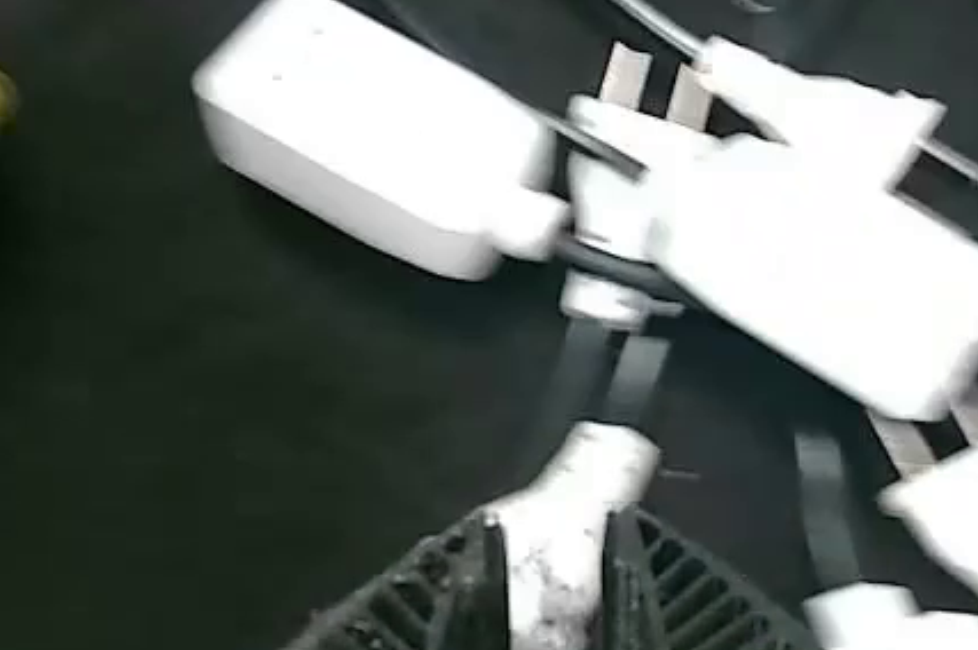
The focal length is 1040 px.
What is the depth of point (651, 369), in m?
0.182
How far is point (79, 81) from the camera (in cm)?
19.0
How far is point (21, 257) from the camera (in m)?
0.180
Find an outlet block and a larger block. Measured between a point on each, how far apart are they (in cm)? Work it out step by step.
Outlet block: pixel (363, 154), depth ≈ 16.9 cm
Larger block: pixel (832, 268), depth ≈ 16.6 cm
Gap across the image ≈ 7.8 cm
Depth gap = 16.9 − 16.6 = 0.3 cm
Total distance = √(gap across the image² + depth gap²) = √(7.8² + 0.3²) = 7.8 cm
